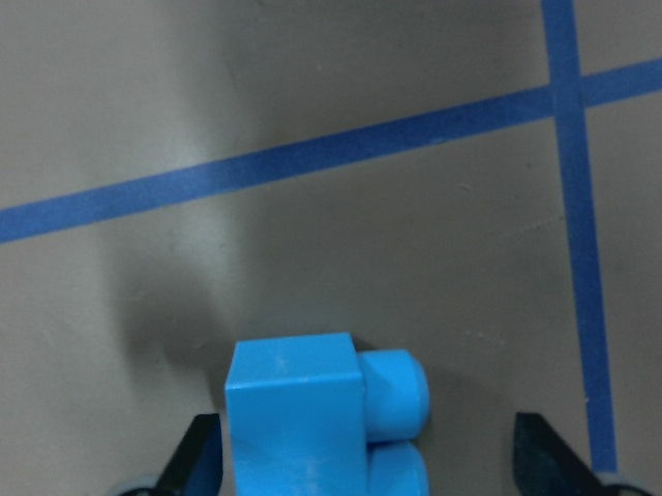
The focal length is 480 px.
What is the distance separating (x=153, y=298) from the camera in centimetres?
15.2

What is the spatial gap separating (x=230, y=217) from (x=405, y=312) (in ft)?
0.213

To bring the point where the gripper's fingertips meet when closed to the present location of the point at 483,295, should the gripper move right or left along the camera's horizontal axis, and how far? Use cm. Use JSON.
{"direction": "right", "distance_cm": 3.8}

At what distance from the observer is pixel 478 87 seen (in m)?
0.146

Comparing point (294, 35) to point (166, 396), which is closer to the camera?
point (294, 35)

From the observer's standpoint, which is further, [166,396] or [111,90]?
[166,396]

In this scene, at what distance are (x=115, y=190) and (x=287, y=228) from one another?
0.172 ft

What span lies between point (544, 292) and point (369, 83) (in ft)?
0.296

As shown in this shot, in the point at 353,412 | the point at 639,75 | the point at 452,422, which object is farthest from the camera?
the point at 452,422

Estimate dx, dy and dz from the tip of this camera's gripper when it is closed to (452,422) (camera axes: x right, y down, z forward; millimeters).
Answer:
(30, 4, 10)

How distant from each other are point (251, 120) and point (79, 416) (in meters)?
0.113

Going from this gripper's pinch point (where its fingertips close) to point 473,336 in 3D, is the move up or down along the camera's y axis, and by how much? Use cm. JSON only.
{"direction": "up", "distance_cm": 2.8}

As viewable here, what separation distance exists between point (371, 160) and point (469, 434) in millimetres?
103

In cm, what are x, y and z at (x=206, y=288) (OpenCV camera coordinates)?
(-4.0, 1.2, 15.2)

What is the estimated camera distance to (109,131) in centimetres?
14.0

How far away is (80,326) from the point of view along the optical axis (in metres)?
0.152

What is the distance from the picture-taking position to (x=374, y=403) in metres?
0.135

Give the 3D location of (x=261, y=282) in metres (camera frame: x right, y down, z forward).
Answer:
(-0.023, 0.010, 0.153)

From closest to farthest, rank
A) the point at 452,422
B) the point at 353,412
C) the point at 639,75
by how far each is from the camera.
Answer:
the point at 353,412
the point at 639,75
the point at 452,422

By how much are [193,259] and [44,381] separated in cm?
6.4

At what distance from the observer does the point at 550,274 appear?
0.527 ft

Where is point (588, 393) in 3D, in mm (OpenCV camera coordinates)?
(91, 51, 172)

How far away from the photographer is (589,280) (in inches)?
6.38

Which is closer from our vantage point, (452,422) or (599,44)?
(599,44)

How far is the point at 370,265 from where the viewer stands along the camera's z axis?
155 millimetres

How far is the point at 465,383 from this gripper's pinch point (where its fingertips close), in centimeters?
3.6

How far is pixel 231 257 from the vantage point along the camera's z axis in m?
0.151
